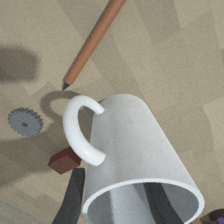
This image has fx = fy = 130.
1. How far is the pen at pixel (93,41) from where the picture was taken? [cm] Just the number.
11.9
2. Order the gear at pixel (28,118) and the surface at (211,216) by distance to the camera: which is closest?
gear at pixel (28,118)
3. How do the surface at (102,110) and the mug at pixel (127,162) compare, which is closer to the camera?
mug at pixel (127,162)
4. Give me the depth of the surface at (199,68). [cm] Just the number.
14.9
